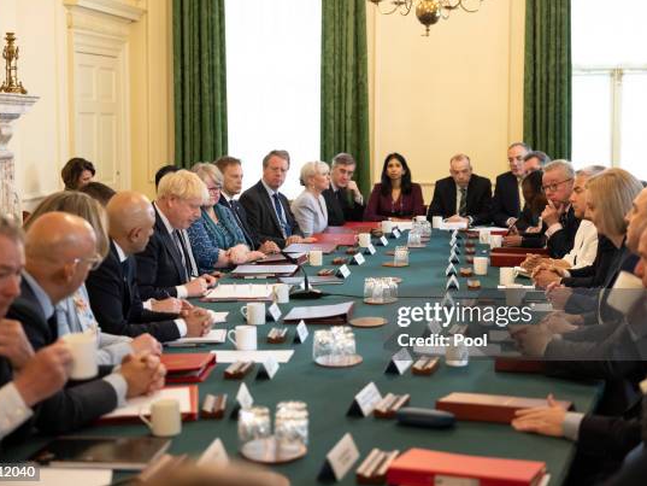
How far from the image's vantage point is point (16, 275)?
2.33 metres

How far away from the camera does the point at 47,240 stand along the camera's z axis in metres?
2.79

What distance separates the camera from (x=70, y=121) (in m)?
9.23

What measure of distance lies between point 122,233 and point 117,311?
317 millimetres

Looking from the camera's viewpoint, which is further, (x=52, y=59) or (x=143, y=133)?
(x=143, y=133)

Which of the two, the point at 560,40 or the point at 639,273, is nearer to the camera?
the point at 639,273

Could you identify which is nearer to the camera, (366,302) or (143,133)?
(366,302)

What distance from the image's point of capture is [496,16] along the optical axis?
1017 cm

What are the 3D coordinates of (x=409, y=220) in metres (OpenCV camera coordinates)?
(0.81, -0.22, 9.12)

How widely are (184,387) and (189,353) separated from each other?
0.44m

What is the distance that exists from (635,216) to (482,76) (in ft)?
22.7

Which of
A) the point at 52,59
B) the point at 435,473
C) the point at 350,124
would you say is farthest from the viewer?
the point at 350,124

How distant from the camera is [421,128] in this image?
1052 centimetres

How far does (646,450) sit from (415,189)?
759cm

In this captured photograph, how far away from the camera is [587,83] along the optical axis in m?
10.2

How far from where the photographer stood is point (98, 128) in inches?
391

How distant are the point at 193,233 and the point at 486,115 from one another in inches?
206

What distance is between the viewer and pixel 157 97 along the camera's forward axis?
1086cm

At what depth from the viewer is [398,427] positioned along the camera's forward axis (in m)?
2.64

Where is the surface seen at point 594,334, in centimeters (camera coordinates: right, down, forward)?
(99, 33, 352)

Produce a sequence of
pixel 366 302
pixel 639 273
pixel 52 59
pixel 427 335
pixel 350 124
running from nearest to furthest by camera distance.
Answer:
pixel 639 273 → pixel 427 335 → pixel 366 302 → pixel 52 59 → pixel 350 124

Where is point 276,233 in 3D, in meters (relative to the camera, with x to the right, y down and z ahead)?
(-0.38, -0.08, 7.79)

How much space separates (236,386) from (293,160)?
779 centimetres
